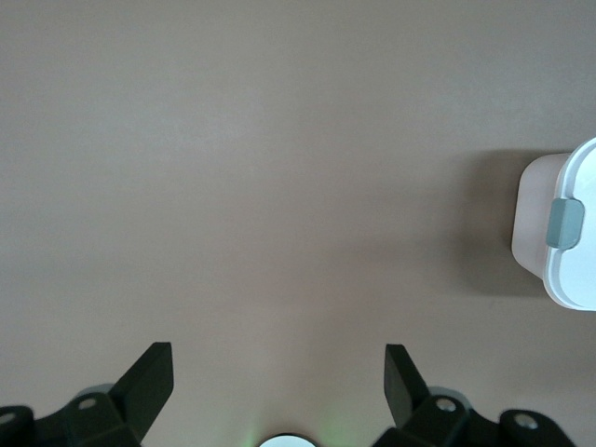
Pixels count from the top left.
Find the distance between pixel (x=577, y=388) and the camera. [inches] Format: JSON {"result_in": 27.1}
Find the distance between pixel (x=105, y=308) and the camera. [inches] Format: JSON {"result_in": 26.2}
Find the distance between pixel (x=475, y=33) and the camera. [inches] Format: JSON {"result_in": 22.3}
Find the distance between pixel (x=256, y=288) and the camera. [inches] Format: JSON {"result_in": 25.7}
